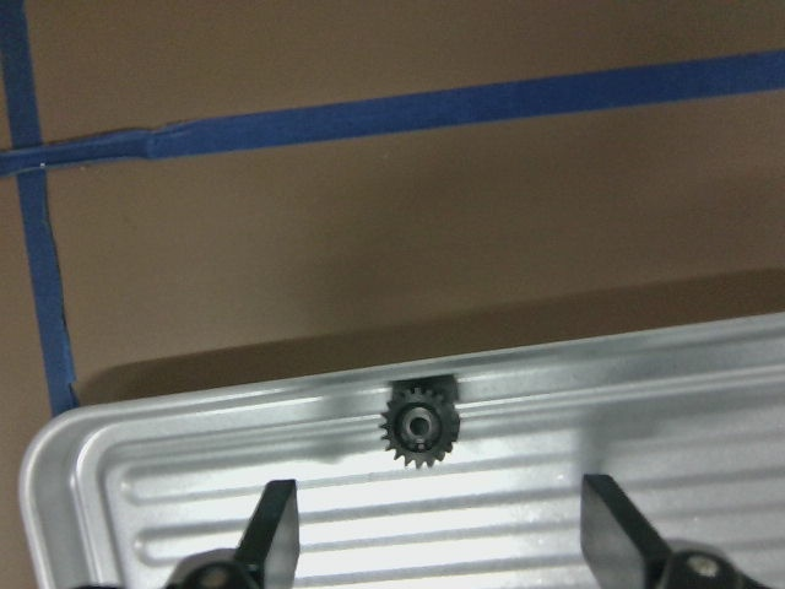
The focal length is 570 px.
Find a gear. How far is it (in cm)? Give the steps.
Position in the image: (421, 423)
Opposite edges: (384, 418), (457, 437)
Size in pixels = √((457 − 384)² + (437 − 418)²) = 75 px
True size ≈ 2.0 cm
Depth = focal length × true size / size in pixels = 570 × 2.0 / 75 = 15.2 cm
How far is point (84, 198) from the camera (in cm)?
17.4
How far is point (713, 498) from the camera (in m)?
0.156
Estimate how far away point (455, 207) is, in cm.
16.0
